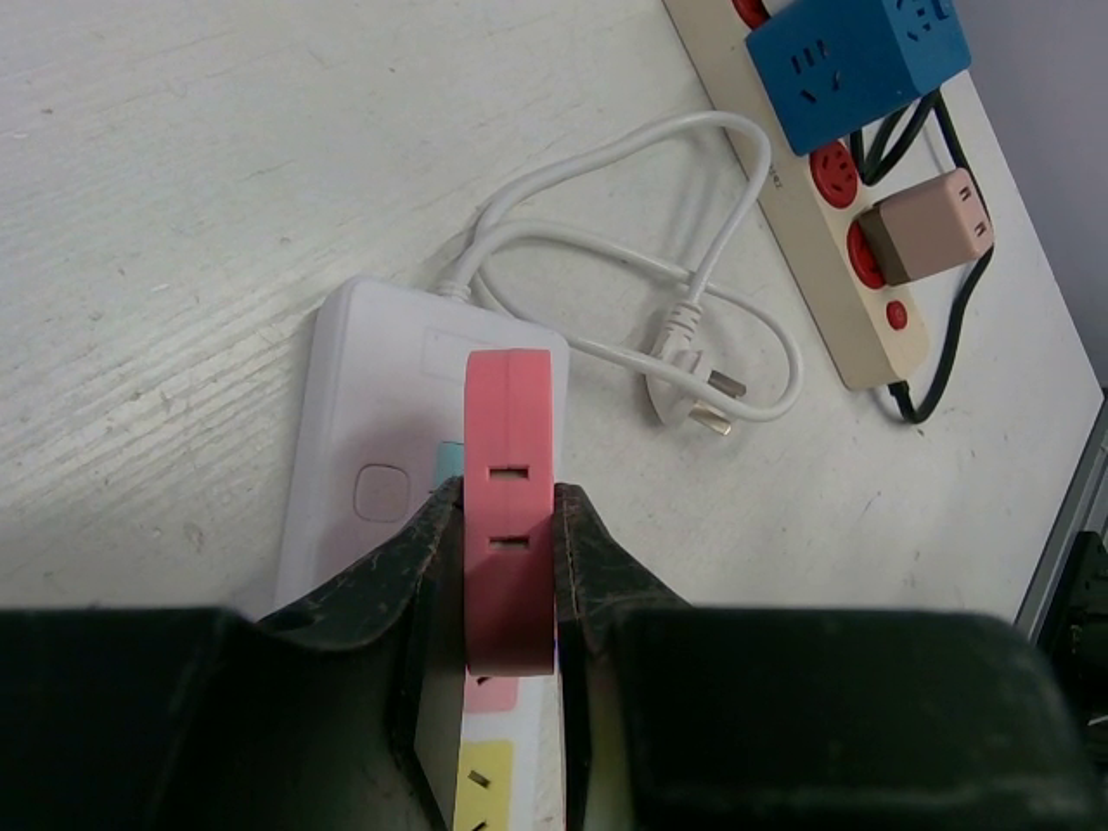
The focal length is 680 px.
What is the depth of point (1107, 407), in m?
0.58
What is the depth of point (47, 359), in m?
0.17
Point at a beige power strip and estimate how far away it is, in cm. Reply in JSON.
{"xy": [871, 328], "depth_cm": 33.9}
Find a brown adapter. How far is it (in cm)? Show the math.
Pixel: (928, 229)
Opposite edges: (911, 189), (945, 269)
Size in pixels = √((945 − 911)² + (269 − 189)²) = 87 px
Actual size ≈ 4.1 cm
Depth = focal length × actual size / size in pixels = 680 × 4.1 / 87 = 32.0 cm
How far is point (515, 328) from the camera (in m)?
0.22
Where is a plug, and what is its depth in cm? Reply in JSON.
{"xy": [676, 405], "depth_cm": 27.1}
